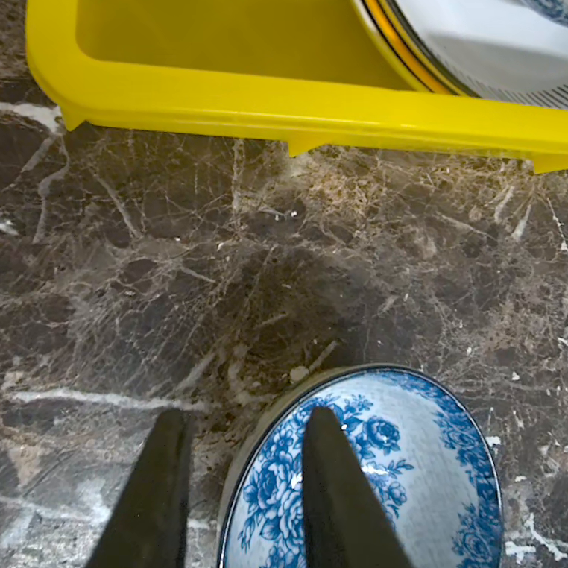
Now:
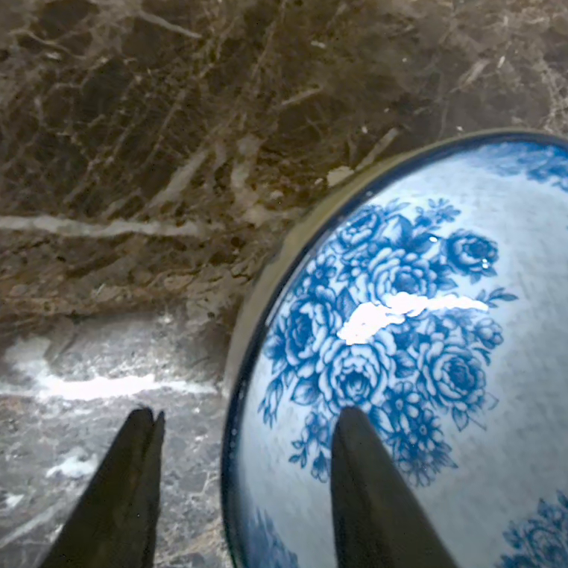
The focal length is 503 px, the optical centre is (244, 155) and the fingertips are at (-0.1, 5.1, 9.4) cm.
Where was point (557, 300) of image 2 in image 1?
[436, 470]
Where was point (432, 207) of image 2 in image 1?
[355, 400]
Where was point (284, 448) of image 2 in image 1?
out of view
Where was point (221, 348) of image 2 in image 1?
[215, 494]
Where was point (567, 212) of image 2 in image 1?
[430, 411]
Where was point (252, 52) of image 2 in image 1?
[245, 291]
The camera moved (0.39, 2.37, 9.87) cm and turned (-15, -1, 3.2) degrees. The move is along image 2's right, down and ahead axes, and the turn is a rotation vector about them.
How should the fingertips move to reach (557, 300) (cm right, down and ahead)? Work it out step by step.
In image 1: (436, 470)
Lens distortion: small
Corrected for the turn = (436, 470) rotated by (15, 1, -3.2) degrees = (436, 301)
Parallax in x = 436 - 557 = -121 px
Pixels from centre = 436 - 244 = 192 px
Depth = (focal length · move right - pixels from centre · move ahead) / parallax = (503 · 0.39 - 192 · 9.87) / (-121) = (196.17 - 1895.04) / (-121) = -1698.87 / (-121) = 14.0 cm
Right of the camera ≈ 8.7 cm
Down from the camera ≈ 3.8 cm
From the fingertips = (right, down, depth) - fingertips = (8.7, 3.8, 14.0) - (-0.1, 5.1, 9.4) = (8.8, -1.3, 4.6) cm
Between the fingers? no
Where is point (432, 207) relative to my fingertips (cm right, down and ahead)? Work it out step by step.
In image 1: (355, 400)
Lens distortion: small
Corrected for the turn = (355, 400) rotated by (15, 1, -3.2) degrees = (364, 247)
Parallax in x = 364 - 432 = -68 px
Pixels from centre = 364 - 244 = 120 px
Depth = (focal length · move right - pixels from centre · move ahead) / parallax = (503 · 0.39 - 120 · 9.87) / (-68) = (196.17 - 1184.4) / (-68) = -988.23 / (-68) = 14.5 cm
Right of the camera = (x - centre x) · depth / focal length = (432 - 244) · 14.5 / 503 = 5.4 cm
Down from the camera = (y - centre y) · depth / focal length = (207 - 155) · 14.5 / 503 = 1.5 cm
From the fingertips = (right, down, depth) - fingertips = (5.4, 1.5, 14.5) - (-0.1, 5.1, 9.4) = (5.5, -3.6, 5.1) cm
Between the fingers? no
